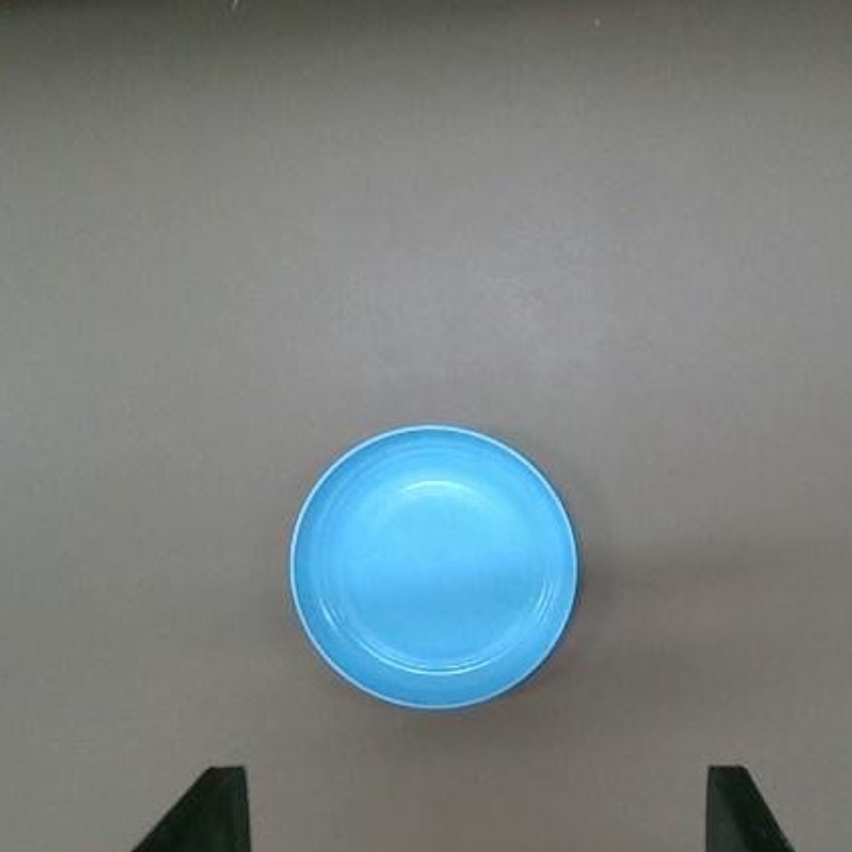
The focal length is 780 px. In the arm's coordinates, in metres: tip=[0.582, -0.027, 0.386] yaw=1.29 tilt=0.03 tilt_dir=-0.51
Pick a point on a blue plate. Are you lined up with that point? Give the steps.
Blue plate: at (432, 542)
Where the gripper would land: (518, 516)
Gap right in the picture ≈ -0.061 m
Gap up in the picture ≈ -0.018 m
Picture right, in the arm's axes = (cos(yaw), sin(yaw)) = (cos(1.29), sin(1.29)) = (0.277, 0.961)
Picture up, in the arm's axes = (-sin(yaw), cos(yaw)) = (-0.961, 0.277)
Move = gap right · picture right + gap up · picture up = -0.061 · (0.277, 0.961) + (-0.018) · (-0.961, 0.277) = (0.000, -0.064) m
New position = tip + move = (0.582, -0.027) + (0.000, -0.064) = (0.582, -0.091) m
Distance to move = √(0.000² + (-0.064)²) = 0.064 m
Lined up (within 0.02 m)? 0.064 ≥ 0.02, so no
